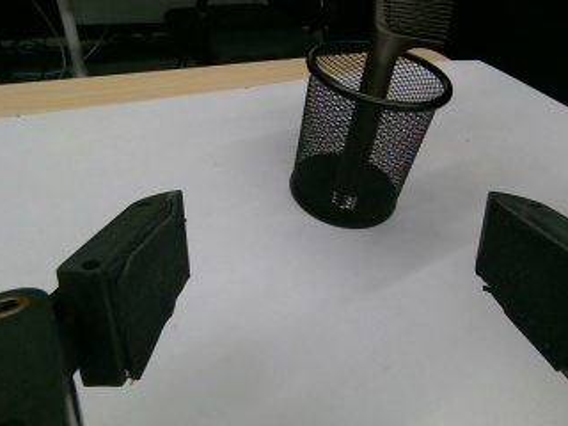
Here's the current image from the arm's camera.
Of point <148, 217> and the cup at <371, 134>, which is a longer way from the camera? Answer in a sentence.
The cup at <371, 134>, it's more distant.

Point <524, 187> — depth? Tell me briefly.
Maybe 13.2 in.

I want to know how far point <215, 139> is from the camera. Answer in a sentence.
The depth is 12.9 in.

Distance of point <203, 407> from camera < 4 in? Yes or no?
no

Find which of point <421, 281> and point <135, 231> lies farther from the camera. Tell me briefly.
Looks like point <421, 281>.

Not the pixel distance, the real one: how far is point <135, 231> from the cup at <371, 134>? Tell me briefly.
Approximately 6.5 in.

